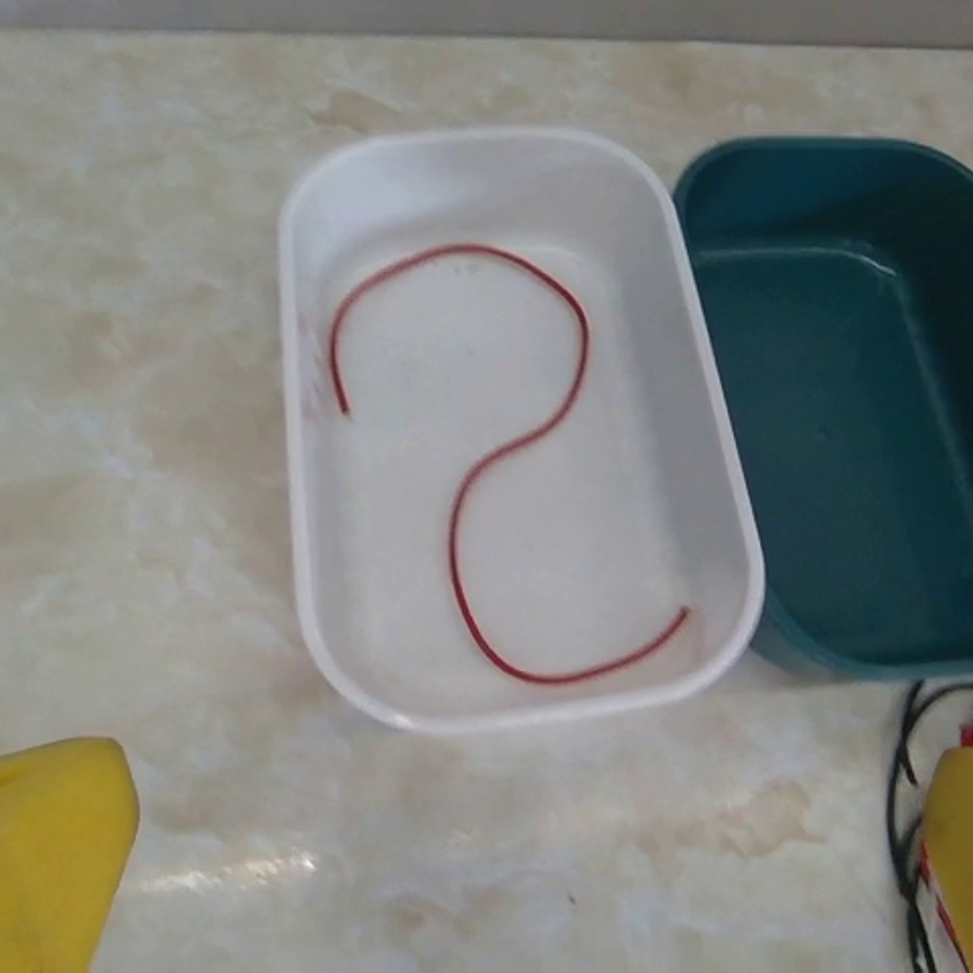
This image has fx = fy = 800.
Lining my fingers up with the white oblong plastic tray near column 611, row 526 takes a sideways move of 4 centimeters to the right.
The distance separating the teal plastic tub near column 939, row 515 from the fingertips is 35 centimeters.
Only counting the approach direction, the white oblong plastic tray is forward of the fingertip plane by 24 centimeters.
